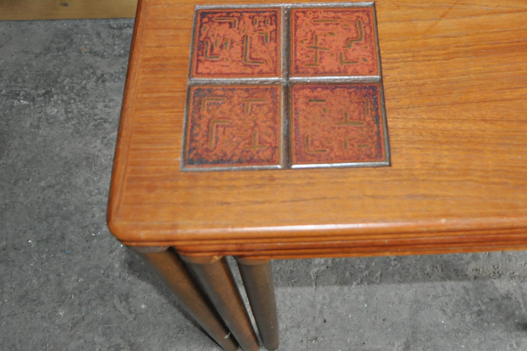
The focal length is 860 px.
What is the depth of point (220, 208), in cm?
68.4
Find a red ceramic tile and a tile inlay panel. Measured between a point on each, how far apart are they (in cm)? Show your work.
Red ceramic tile: at (336, 124), depth ~ 73.1 cm
Tile inlay panel: at (284, 88), depth ~ 75.2 cm
Offset across the image ~ 5.4 cm
Depth offset = 75.2 - 73.1 = 2.1 cm
Total distance = sqrt(offset across the image**2 + depth offset**2) = sqrt(5.4**2 + 2.1**2) = 5.8 cm
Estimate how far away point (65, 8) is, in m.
1.348
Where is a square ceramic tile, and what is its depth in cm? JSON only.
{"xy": [234, 126], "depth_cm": 72.7}
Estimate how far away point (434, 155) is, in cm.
71.5
